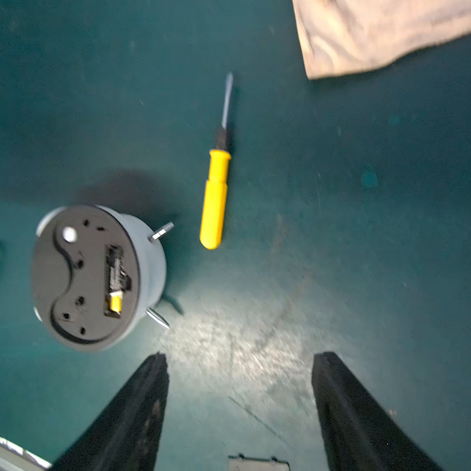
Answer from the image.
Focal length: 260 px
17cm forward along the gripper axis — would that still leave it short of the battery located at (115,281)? No
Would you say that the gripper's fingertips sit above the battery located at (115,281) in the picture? No
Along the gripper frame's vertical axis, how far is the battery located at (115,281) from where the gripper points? Down by 5.2cm
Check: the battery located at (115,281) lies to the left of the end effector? Yes
